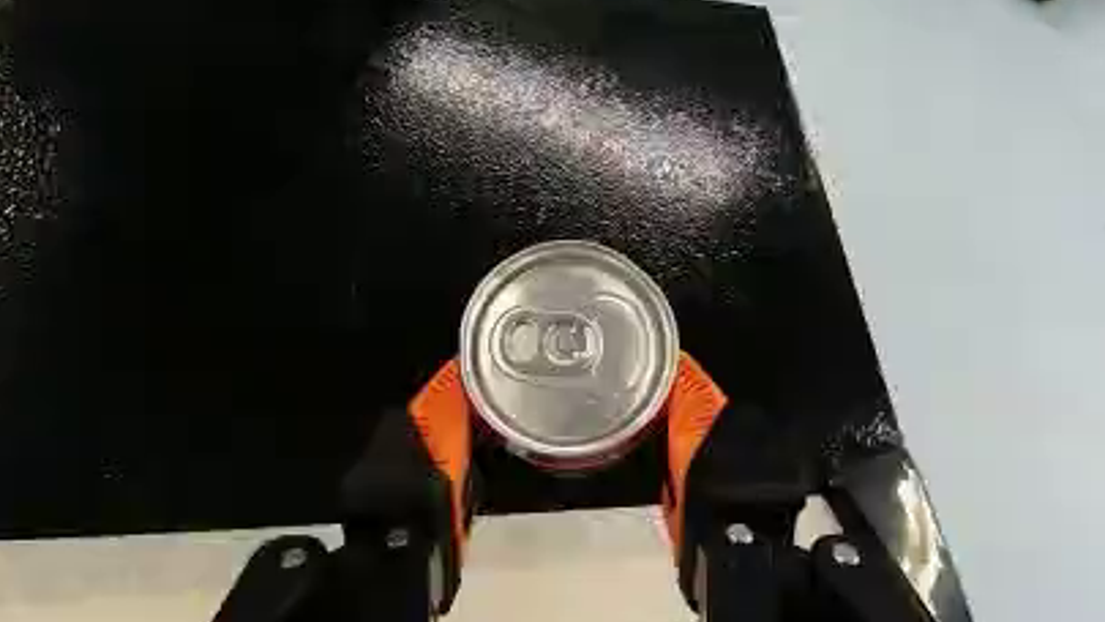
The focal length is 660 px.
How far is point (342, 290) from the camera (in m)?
0.31
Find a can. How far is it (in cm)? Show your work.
Pixel: (571, 328)
Edge pixels: (489, 274), (646, 430)
Size in the image = sqrt((646 - 489)^2 + (430 - 274)^2) = 221 px
Actual size ≈ 5.7 cm
Distance = focal length * actual size / size in the image = 660 * 5.7 / 221 = 17.0 cm
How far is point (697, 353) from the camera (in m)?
0.34
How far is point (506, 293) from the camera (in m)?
0.17
